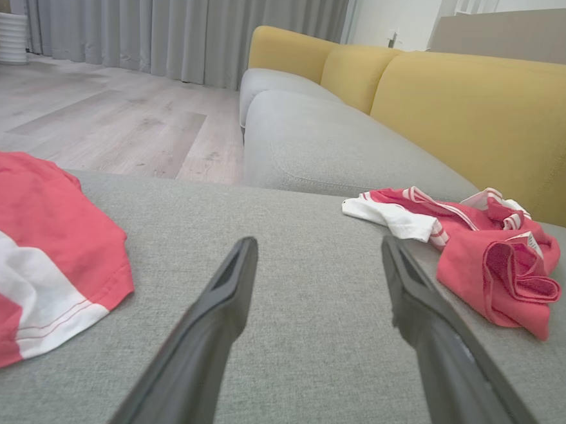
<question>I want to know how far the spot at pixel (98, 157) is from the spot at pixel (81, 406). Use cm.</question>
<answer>Somewhere around 137.0 centimeters.</answer>
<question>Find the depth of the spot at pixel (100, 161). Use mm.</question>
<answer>Close to 1309 millimeters.</answer>
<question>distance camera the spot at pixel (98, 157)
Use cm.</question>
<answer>Depth: 132.9 centimeters.</answer>
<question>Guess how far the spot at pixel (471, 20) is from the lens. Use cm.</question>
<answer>Depth: 137.8 centimeters.</answer>
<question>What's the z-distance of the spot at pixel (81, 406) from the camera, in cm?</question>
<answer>15.4 centimeters.</answer>
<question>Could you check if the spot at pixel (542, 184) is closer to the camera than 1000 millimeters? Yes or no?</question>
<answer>yes</answer>
